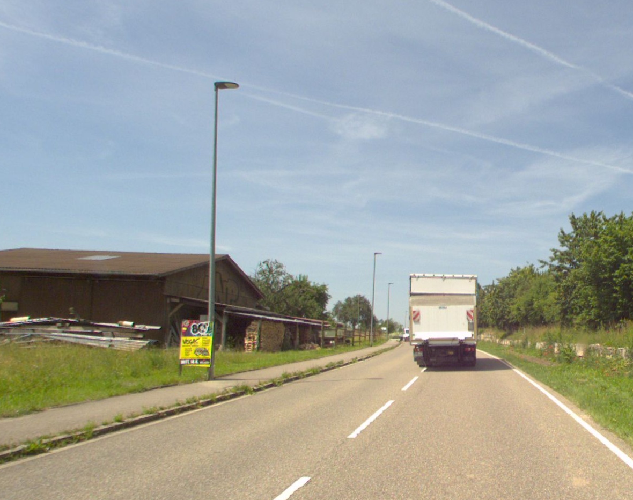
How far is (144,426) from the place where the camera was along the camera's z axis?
9.21 metres

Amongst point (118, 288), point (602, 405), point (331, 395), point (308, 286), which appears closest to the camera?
point (602, 405)

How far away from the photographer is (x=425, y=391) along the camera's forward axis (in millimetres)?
12421

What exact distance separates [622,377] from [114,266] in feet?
102

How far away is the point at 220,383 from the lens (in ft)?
48.0

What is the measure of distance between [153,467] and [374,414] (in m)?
4.04

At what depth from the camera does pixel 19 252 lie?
43538mm

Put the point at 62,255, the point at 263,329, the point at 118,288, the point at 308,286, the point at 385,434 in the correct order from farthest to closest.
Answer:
the point at 308,286
the point at 62,255
the point at 118,288
the point at 263,329
the point at 385,434

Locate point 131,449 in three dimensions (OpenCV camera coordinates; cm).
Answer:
(-227, 257, 744)

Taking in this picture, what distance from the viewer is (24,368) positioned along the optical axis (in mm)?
13923

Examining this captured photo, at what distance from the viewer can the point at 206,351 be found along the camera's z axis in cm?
1551

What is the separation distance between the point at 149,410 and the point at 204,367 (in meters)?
8.45

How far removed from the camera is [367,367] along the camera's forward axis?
2178 cm

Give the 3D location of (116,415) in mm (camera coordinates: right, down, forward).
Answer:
(-3083, 2706, 9550)

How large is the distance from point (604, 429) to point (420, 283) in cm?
1235

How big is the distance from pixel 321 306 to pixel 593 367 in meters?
54.3

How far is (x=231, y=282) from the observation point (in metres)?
44.6

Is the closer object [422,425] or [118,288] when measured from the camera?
[422,425]

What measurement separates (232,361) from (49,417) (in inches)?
453

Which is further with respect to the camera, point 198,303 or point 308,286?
point 308,286

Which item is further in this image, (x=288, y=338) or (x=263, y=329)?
(x=288, y=338)

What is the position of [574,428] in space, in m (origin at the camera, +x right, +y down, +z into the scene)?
(3.78, 2.59, 6.84)

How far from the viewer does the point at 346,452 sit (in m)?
6.47
